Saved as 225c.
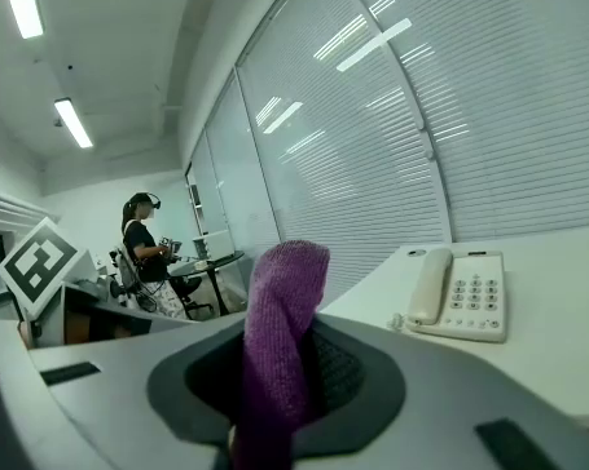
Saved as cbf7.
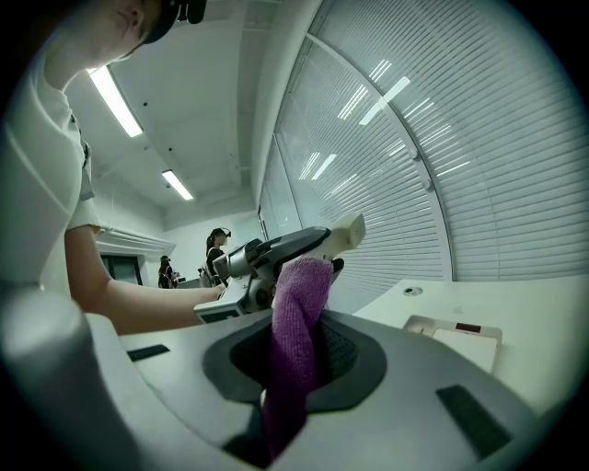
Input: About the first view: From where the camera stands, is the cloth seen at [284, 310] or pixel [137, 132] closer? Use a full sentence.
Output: Of the cloth seen at [284, 310] and pixel [137, 132], the one in front from the camera's view is the cloth seen at [284, 310].
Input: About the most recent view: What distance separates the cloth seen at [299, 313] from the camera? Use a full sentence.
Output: The z-distance from the camera to the cloth seen at [299, 313] is 76 mm.
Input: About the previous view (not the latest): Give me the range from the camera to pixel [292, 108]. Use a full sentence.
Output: Relative to the camera, pixel [292, 108] sits at a depth of 1016 mm.
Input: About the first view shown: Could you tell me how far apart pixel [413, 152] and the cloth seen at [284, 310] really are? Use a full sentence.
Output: The straight-line distance between pixel [413, 152] and the cloth seen at [284, 310] is 793 mm.
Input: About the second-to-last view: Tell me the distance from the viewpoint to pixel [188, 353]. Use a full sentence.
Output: The range from the camera to pixel [188, 353] is 59 mm.
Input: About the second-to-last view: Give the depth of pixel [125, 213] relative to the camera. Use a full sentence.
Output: The scene depth at pixel [125, 213] is 1382 mm.
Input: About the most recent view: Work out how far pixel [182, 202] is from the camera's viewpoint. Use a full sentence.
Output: The camera is separated from pixel [182, 202] by 3775 mm.
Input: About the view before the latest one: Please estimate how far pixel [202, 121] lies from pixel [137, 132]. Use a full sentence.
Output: Measured in 3D, the distance from pixel [202, 121] to pixel [137, 132] is 2468 mm.
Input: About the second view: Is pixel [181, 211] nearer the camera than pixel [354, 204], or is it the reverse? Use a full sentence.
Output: Between pixel [181, 211] and pixel [354, 204], the one closer to the camera is pixel [354, 204].
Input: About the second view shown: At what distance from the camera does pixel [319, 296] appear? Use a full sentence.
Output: Pixel [319, 296] sits 86 mm from the camera.
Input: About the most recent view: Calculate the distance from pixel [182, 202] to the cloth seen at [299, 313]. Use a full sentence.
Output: From pixel [182, 202] to the cloth seen at [299, 313] it is 5374 mm.
